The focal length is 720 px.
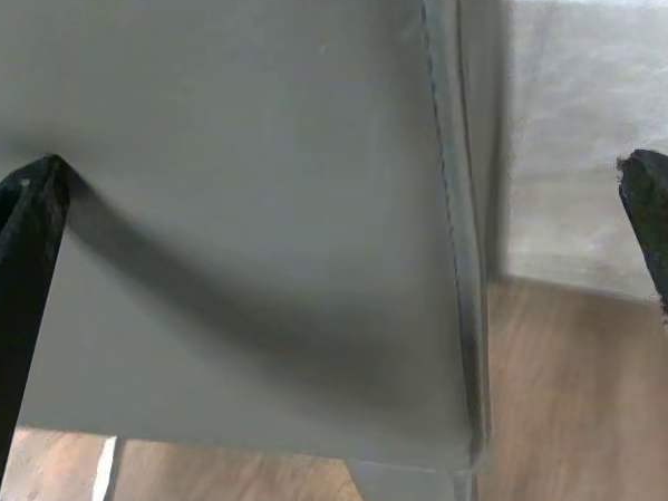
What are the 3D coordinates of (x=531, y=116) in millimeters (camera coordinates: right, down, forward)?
(271, -186, 990)

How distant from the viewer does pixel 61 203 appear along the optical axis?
4.93 inches

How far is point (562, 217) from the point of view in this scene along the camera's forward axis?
2.917 feet

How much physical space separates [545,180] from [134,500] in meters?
0.620

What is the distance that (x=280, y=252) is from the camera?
0.135 m

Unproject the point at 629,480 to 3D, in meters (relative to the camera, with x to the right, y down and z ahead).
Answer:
(0.280, 0.218, 0.708)

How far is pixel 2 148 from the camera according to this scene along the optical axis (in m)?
0.123

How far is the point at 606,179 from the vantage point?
0.913 metres

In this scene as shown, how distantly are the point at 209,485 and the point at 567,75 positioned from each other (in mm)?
731

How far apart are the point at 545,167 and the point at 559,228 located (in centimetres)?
9.8

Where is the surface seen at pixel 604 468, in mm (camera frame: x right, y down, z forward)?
(260, 209, 718)

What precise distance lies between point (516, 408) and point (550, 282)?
6.29 inches

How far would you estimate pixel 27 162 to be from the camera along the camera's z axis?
0.126 metres

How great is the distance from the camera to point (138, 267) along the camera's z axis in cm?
14.6

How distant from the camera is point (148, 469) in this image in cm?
78.3

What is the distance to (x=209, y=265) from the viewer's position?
0.465 ft
